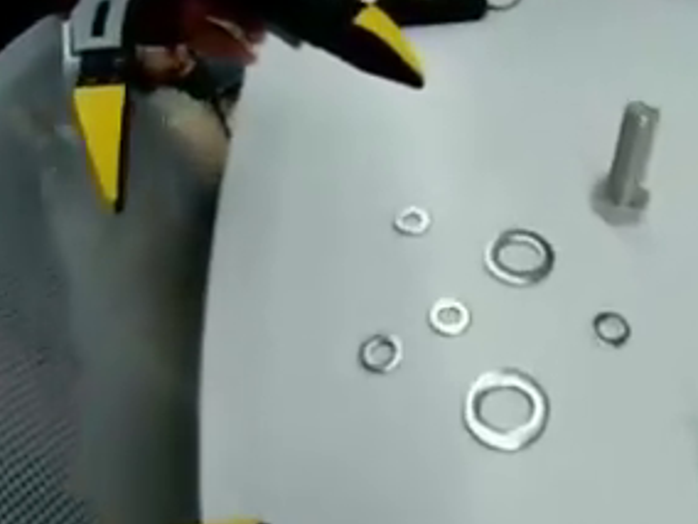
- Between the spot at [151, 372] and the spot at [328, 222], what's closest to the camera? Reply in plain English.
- Should be the spot at [151, 372].
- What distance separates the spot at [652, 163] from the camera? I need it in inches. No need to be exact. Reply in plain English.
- The spot at [652, 163] sits about 11 inches away.
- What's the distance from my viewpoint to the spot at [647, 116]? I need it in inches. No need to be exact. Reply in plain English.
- Depth: 8 inches.
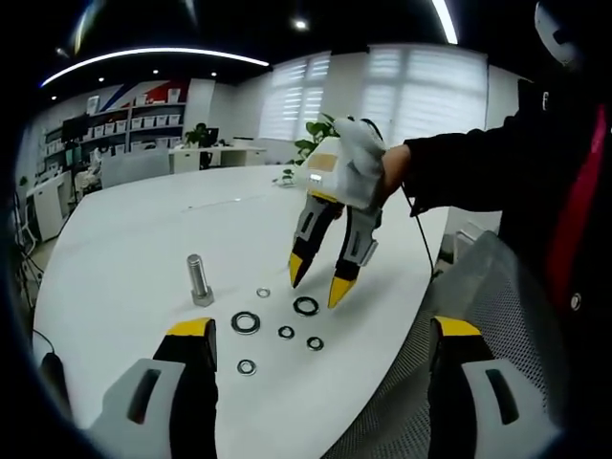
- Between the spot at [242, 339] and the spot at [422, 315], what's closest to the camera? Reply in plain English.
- Should be the spot at [242, 339].
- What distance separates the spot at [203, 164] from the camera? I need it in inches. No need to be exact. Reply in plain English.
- The spot at [203, 164] sits about 116 inches away.
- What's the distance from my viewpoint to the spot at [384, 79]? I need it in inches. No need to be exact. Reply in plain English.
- Depth: 87 inches.
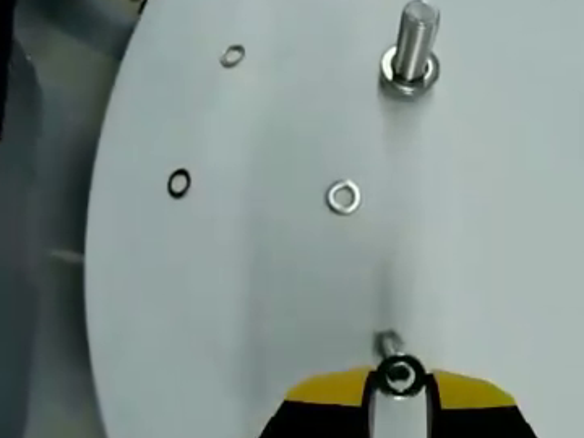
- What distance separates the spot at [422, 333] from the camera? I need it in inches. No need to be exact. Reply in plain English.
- The spot at [422, 333] sits about 7 inches away.
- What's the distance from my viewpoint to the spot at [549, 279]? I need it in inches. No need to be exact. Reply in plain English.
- Depth: 6 inches.
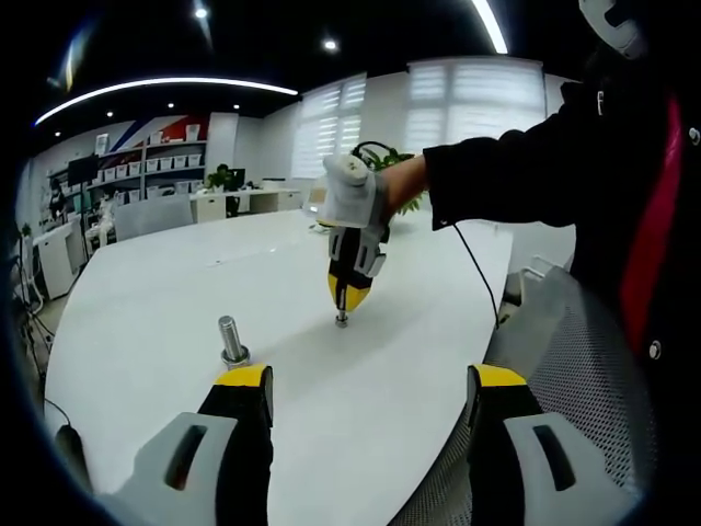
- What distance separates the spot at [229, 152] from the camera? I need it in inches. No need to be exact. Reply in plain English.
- The spot at [229, 152] sits about 177 inches away.
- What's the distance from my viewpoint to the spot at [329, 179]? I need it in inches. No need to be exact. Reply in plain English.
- Depth: 8 inches.
